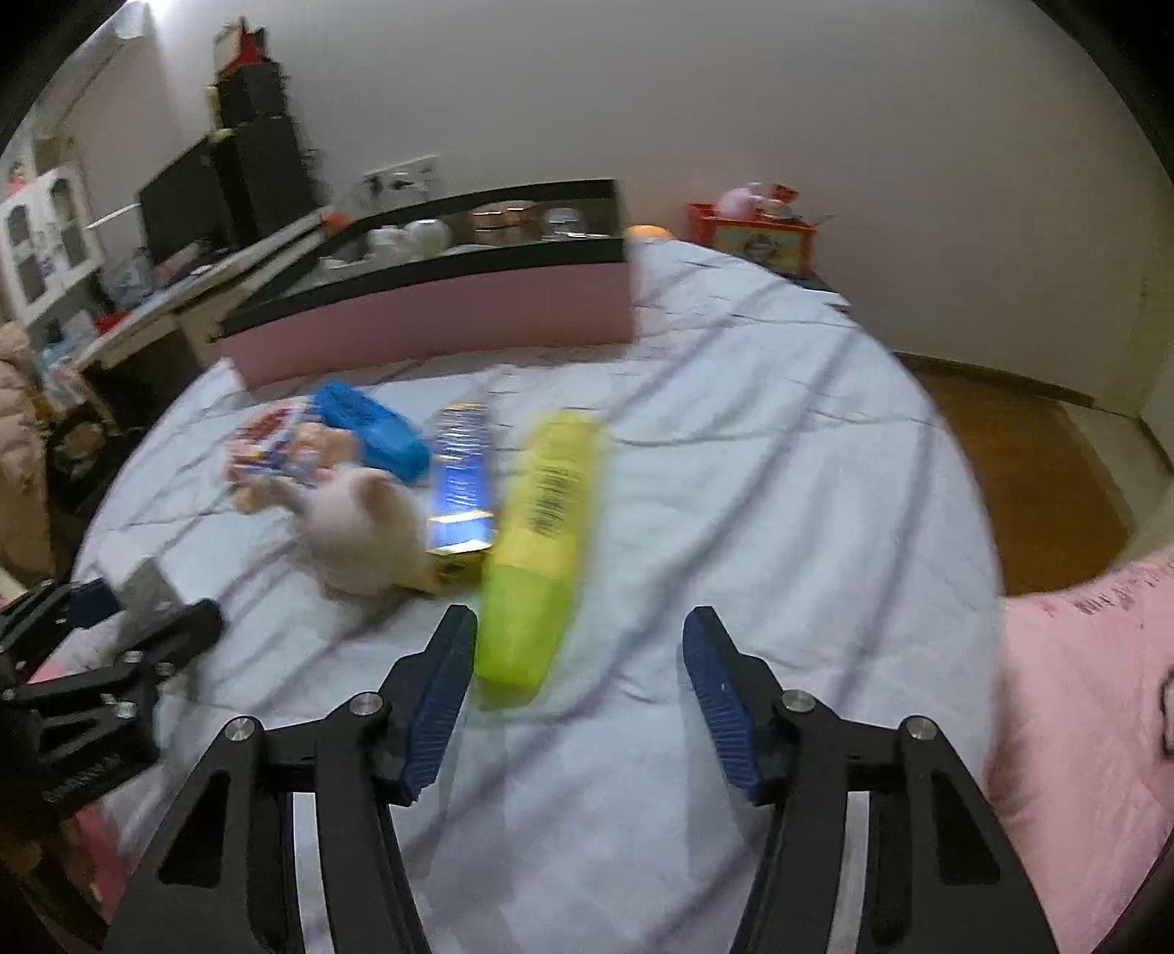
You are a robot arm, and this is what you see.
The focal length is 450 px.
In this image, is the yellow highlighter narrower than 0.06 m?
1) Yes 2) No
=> 1)
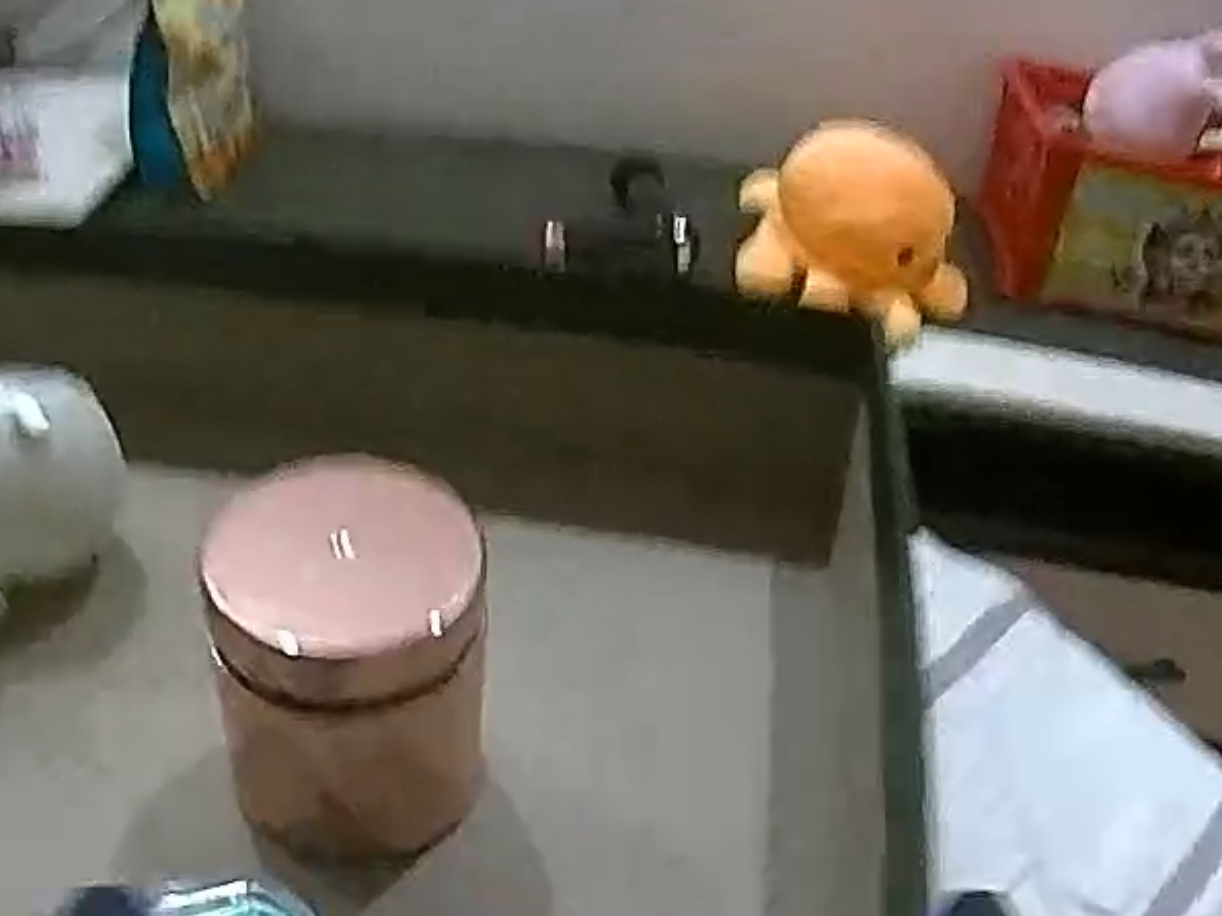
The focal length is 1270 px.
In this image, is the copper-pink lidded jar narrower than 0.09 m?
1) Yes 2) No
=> 1)
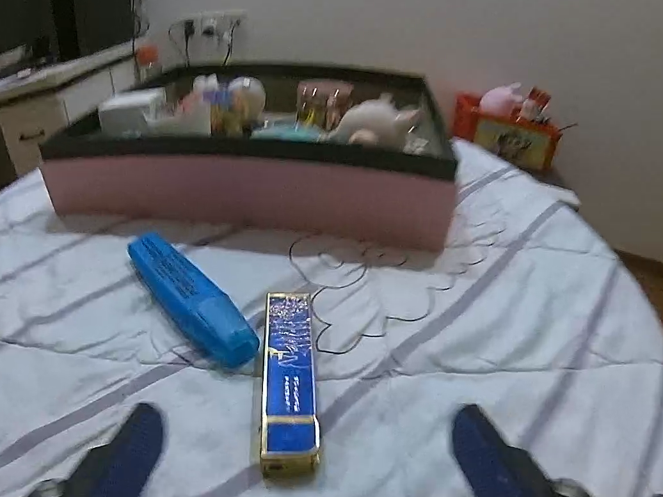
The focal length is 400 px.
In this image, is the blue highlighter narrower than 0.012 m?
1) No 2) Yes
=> 1)
